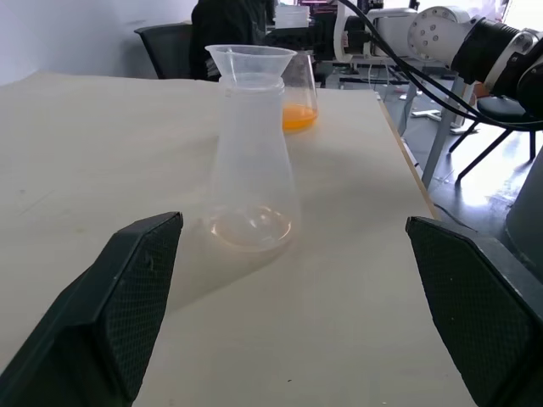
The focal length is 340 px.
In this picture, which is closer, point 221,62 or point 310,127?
point 221,62

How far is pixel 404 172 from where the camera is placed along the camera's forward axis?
0.372m

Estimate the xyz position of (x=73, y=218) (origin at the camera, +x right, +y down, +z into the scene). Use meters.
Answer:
(-0.169, 0.012, 0.283)

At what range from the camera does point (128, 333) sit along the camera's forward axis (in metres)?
0.064

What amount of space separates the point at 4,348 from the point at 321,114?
0.482 meters

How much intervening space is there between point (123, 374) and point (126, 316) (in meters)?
0.011

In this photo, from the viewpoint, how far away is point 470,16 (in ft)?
1.068

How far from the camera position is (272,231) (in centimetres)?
26.9

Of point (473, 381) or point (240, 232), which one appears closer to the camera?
point (473, 381)

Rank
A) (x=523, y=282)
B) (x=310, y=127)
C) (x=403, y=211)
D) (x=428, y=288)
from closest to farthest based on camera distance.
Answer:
(x=523, y=282) < (x=428, y=288) < (x=403, y=211) < (x=310, y=127)

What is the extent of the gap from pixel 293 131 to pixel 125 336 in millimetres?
434

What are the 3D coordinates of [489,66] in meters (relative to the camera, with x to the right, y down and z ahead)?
(0.211, -0.134, 0.321)

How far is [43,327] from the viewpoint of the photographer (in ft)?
0.184

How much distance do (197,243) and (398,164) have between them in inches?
9.98

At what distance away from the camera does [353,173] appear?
0.369 m

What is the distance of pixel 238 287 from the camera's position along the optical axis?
0.731 feet

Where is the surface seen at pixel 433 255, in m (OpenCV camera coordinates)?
(0.043, 0.014, 0.088)

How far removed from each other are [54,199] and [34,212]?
23mm

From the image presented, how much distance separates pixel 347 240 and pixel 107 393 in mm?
225

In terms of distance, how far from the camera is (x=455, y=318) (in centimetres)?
7.6

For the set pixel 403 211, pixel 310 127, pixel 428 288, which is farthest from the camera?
pixel 310 127

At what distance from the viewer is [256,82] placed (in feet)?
0.651

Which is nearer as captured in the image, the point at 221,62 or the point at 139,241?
the point at 139,241
